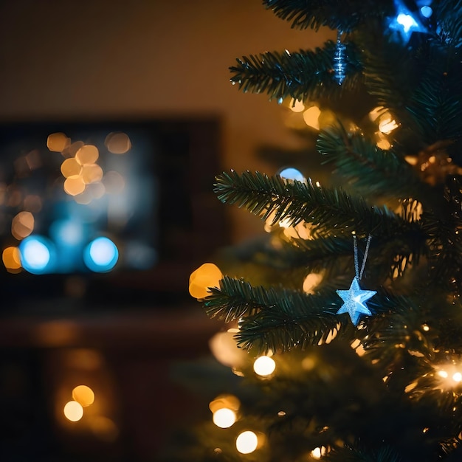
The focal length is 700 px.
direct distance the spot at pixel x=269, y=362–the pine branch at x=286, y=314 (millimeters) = 336
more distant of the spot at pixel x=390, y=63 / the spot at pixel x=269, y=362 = spot at pixel x=269, y=362
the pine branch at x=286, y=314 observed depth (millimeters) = 692
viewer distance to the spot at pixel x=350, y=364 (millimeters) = 992
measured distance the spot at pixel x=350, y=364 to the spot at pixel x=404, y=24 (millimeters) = 490
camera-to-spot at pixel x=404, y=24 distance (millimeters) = 708
